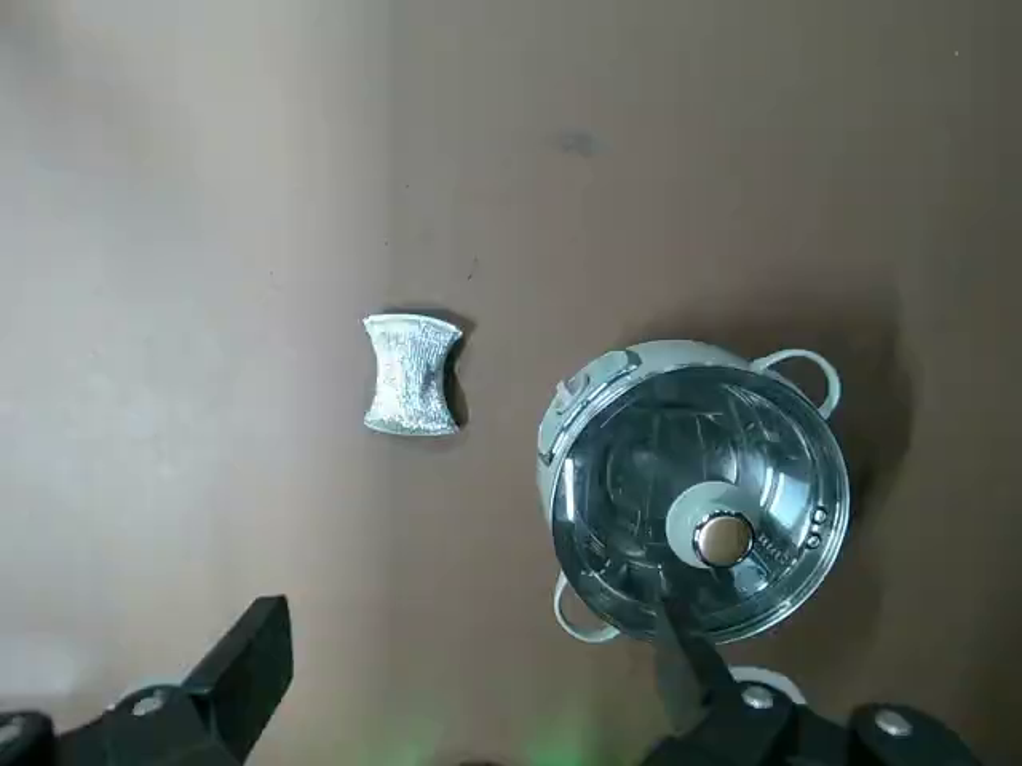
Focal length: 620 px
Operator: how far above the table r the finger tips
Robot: 46.1 cm.
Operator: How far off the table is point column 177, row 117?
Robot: 0.0 cm.
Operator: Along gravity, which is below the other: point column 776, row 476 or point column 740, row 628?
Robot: Point column 776, row 476.
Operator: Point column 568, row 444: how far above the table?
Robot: 12.6 cm.
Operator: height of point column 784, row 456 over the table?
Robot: 10.5 cm.
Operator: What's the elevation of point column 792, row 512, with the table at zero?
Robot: 11.7 cm.
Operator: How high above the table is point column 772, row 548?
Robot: 11.2 cm.
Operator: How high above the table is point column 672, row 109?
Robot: 0.0 cm.
